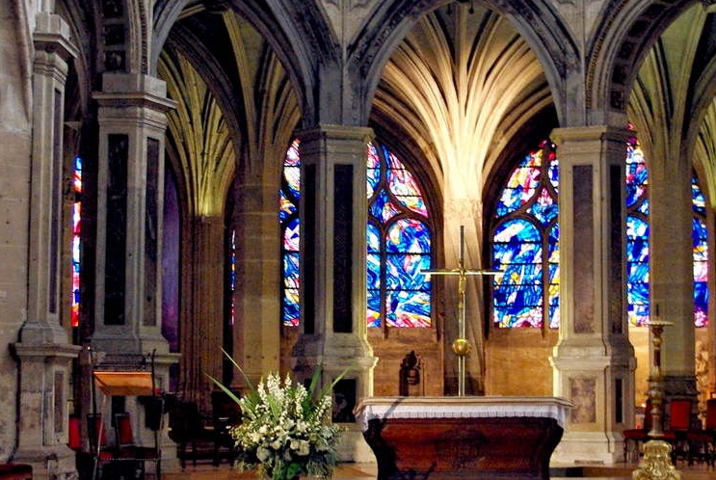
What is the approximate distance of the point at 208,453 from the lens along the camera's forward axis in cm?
1875

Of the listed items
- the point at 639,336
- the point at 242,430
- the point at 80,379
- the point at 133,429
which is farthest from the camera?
the point at 639,336

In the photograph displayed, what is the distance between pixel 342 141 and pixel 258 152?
14.6ft

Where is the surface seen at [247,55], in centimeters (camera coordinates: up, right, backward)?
(298, -179, -2172)

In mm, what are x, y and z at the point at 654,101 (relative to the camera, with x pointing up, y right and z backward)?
(2311, 4954, -22112)

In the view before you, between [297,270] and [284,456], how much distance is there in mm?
14944

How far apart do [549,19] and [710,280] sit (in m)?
8.65

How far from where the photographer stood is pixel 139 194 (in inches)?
629

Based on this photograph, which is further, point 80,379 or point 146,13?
point 80,379

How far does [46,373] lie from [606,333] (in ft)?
25.5

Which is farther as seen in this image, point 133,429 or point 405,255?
point 405,255

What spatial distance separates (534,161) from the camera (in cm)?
2590

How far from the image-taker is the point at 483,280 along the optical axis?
25066 mm

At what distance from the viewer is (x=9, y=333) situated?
1240 centimetres

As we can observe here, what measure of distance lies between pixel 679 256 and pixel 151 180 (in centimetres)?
978

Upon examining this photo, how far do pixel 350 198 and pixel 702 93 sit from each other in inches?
280

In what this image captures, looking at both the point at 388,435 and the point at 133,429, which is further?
the point at 133,429

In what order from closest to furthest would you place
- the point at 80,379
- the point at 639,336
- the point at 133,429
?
the point at 133,429
the point at 80,379
the point at 639,336

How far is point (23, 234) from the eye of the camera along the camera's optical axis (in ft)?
41.6

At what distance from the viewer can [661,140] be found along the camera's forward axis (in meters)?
22.2

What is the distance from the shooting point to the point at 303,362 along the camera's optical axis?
17.7 m

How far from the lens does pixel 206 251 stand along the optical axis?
24784 mm

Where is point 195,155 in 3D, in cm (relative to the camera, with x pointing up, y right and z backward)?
(156, -301, -2487)
